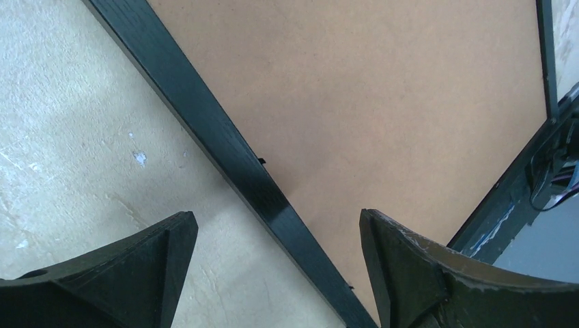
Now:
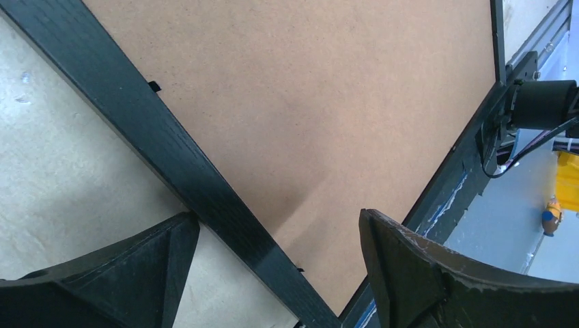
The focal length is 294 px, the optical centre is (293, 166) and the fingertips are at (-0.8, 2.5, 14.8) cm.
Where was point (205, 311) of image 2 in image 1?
[277, 311]
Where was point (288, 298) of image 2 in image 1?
[340, 308]
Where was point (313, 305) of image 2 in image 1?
[360, 316]
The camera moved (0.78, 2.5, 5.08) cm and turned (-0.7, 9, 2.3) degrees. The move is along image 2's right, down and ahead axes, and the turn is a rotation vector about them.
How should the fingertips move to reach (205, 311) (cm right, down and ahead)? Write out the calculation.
Match in image 1: (277, 311)
Lens distortion: small
With the camera's turn undone = (277, 311) rotated by (0.7, -9, -2.3) degrees = (236, 311)
Disparity in x = 236 - 205 = 31 px
Pixels from centre = 236 - 293 = -57 px
Depth = (focal length * move right - pixels from centre * move ahead) / disparity = (294 * 0.78 - (-57) * 5.08) / 31 = (229.32 - (-289.56)) / 31 = 518.88 / 31 = 16.7 cm
Right of the camera = (x - centre x) * depth / focal length = (205 - 293) * 16.7 / 294 = -5.0 cm
Down from the camera = (y - centre y) * depth / focal length = (311 - 166) * 16.7 / 294 = 8.2 cm
From the fingertips = (right, down, depth) - fingertips = (-5.0, 8.2, 16.7) - (-0.8, 2.5, 14.8) = (-4.2, 5.7, 1.9) cm
Would closing now pinch that exact spot? no
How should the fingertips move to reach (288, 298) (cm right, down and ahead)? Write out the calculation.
Match in image 1: (340, 308)
Lens distortion: small
With the camera's turn undone = (340, 308) rotated by (0.7, -9, -2.3) degrees = (299, 301)
Disparity in x = 299 - 288 = 11 px
Pixels from centre = 299 - 293 = 6 px
Depth = (focal length * move right - pixels from centre * move ahead) / disparity = (294 * 0.78 - 6 * 5.08) / 11 = (229.32 - 30.48) / 11 = 198.84 / 11 = 18.1 cm
Right of the camera = (x - centre x) * depth / focal length = (288 - 293) * 18.1 / 294 = -0.3 cm
Down from the camera = (y - centre y) * depth / focal length = (298 - 166) * 18.1 / 294 = 8.1 cm
From the fingertips = (right, down, depth) - fingertips = (-0.3, 8.1, 18.1) - (-0.8, 2.5, 14.8) = (0.5, 5.6, 3.3) cm
Would closing now pinch that exact spot? no
